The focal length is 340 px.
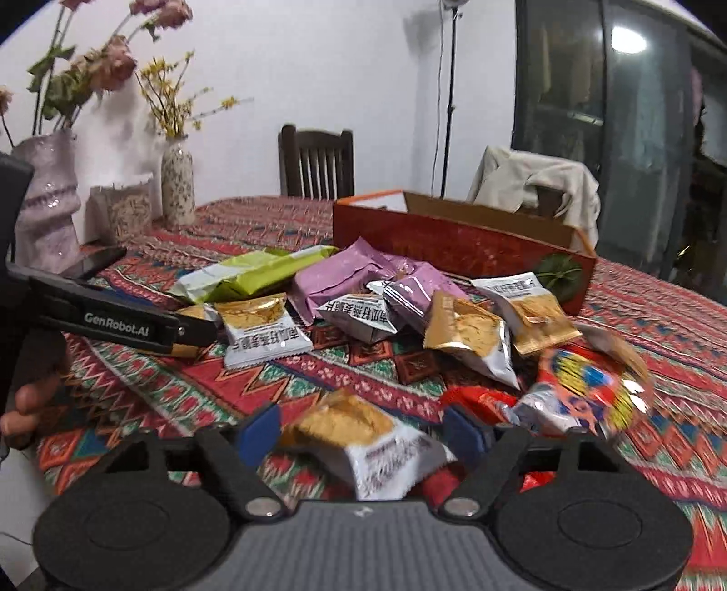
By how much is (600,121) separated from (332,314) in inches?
87.75

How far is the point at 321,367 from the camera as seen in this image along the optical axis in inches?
8.98

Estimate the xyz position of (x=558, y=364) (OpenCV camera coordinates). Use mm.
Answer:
(121, 22, 185)

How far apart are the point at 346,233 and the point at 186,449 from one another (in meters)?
0.378

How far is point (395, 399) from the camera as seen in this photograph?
0.666 ft

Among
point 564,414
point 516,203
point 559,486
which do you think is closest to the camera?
point 559,486

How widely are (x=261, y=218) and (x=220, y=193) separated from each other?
29.6cm

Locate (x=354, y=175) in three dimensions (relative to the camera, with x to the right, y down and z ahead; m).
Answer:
(-0.046, -0.678, 1.390)

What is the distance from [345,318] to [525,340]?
0.130 metres

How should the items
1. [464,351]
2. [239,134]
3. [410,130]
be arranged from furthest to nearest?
[410,130] > [239,134] > [464,351]

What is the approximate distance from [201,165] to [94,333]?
0.777 meters

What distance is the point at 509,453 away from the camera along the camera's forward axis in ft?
0.249

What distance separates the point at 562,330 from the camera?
0.716ft

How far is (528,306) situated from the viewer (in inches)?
9.24

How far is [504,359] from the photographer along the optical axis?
21.2 centimetres

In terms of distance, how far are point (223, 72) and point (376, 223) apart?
72.2 cm

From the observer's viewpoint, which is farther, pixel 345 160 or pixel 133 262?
pixel 345 160

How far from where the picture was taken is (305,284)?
0.958 ft

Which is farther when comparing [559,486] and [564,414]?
[564,414]

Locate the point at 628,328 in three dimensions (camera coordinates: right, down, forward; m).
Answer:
(0.309, 0.000, 0.308)

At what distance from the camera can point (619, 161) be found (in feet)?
4.821

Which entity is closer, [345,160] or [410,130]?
[345,160]

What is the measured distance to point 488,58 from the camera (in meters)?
1.386
